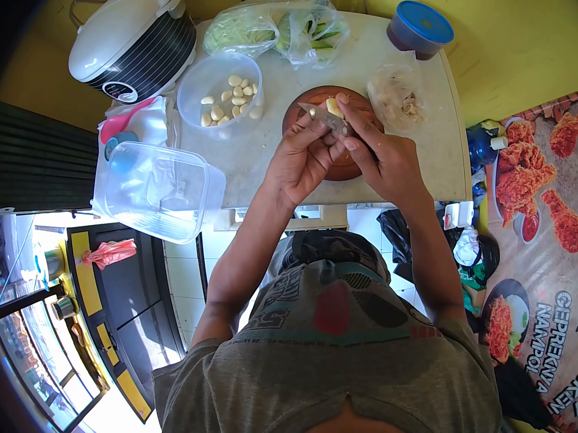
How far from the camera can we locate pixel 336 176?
15.86 inches

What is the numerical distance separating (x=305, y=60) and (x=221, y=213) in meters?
0.329

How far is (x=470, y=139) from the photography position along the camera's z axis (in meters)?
1.016

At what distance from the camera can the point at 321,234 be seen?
49.4cm

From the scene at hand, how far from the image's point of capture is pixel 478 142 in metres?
0.988

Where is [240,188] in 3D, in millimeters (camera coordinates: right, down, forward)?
(-93, -52, 414)

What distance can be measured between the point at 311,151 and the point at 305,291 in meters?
0.186

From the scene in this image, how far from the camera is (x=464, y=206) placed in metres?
1.129

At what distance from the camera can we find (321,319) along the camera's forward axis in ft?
0.718

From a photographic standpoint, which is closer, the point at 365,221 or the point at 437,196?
the point at 437,196

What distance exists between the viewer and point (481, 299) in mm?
1059

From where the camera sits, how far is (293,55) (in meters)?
0.317

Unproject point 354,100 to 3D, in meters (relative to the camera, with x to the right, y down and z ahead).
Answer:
(0.119, -0.221, 0.366)

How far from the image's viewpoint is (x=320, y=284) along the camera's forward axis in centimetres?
30.5

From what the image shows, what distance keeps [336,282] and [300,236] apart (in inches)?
7.47

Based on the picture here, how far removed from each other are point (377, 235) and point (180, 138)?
1.212m

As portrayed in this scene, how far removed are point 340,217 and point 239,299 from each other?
0.248 meters

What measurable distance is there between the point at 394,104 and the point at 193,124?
1.309 feet

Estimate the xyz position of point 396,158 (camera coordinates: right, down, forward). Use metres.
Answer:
(0.115, -0.062, 0.213)
